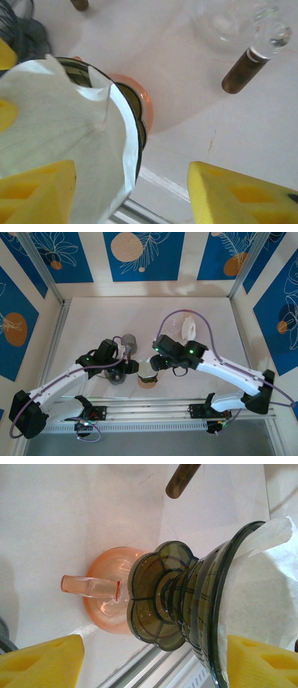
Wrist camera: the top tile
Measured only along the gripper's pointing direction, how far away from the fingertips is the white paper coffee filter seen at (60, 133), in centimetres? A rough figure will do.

6cm.

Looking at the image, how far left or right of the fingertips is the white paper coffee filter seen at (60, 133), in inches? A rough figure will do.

Left by 2in.

